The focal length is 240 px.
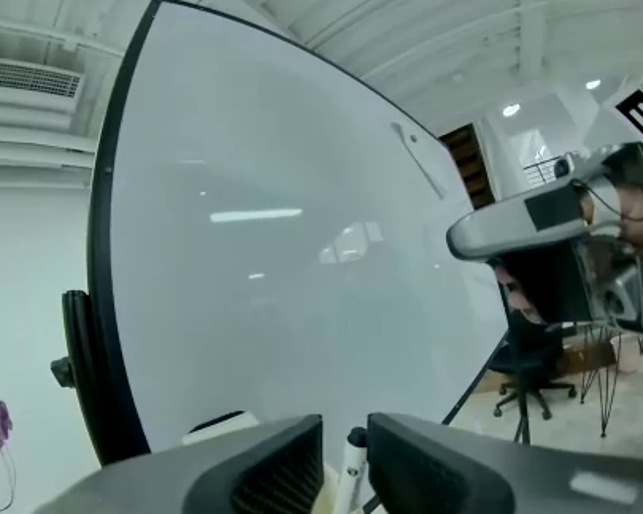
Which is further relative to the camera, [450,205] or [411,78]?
[411,78]

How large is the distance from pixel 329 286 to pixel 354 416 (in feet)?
0.575

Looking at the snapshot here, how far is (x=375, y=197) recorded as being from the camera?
456 mm

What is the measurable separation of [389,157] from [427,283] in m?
0.313

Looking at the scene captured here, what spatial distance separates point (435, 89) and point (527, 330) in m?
2.137

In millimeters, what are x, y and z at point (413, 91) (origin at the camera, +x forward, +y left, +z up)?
(1818, -764, 1451)

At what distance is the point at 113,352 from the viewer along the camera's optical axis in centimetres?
14.3

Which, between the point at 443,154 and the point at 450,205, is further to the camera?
the point at 443,154

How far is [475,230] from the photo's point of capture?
0.129m

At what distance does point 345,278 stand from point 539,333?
76.41 inches

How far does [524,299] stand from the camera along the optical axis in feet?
0.458

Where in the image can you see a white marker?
[350, 465]

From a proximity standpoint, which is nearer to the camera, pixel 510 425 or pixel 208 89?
pixel 208 89

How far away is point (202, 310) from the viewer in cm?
20.4

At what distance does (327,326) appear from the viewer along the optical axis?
0.949ft

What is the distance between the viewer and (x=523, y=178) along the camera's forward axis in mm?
1804

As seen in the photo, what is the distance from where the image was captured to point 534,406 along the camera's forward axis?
1.167 meters

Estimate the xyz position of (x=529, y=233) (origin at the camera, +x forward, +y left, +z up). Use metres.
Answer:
(0.108, -0.114, 0.016)
